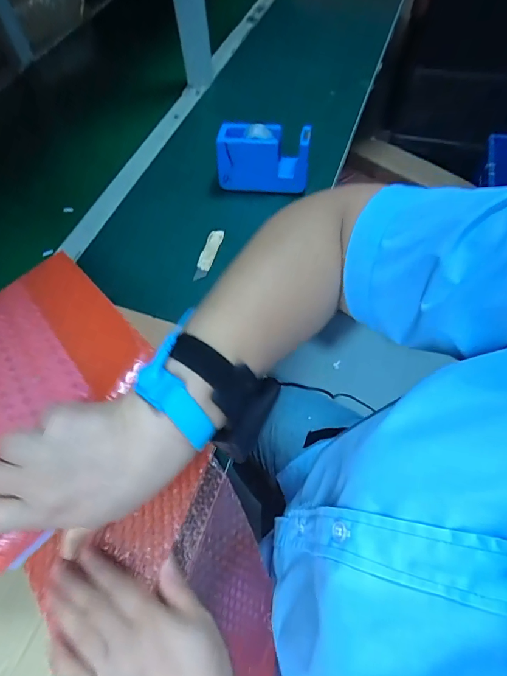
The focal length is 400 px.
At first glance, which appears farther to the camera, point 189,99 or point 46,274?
point 189,99

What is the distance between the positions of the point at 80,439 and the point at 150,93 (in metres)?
0.87

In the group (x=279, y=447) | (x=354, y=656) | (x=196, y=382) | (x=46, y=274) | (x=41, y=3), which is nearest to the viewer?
(x=354, y=656)

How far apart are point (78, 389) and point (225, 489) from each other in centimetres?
16.6

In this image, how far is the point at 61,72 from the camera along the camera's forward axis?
88.1 centimetres

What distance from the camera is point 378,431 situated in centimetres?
26.2

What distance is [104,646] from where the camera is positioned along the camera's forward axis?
0.29 metres

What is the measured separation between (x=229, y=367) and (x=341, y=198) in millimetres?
168

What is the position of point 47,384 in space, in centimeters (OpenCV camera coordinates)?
(-18.7, 4.2, 35.2)

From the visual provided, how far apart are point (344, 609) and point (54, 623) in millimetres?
241

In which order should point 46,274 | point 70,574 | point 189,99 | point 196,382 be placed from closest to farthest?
point 196,382, point 70,574, point 46,274, point 189,99

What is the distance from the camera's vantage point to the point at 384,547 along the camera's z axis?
0.23 metres

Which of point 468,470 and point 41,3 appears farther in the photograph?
point 41,3

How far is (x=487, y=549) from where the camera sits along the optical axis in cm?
19.4

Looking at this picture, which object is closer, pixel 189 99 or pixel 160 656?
pixel 160 656

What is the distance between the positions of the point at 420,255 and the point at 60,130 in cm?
101.4

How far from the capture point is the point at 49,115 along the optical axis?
3.054 feet

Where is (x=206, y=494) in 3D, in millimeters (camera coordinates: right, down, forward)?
(-45, 148, 375)

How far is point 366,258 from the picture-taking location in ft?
0.96

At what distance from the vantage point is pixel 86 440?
252mm

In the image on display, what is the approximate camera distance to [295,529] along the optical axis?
0.36 meters

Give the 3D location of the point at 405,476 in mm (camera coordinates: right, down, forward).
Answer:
(87, 80, 237)

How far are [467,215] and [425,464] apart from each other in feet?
0.51
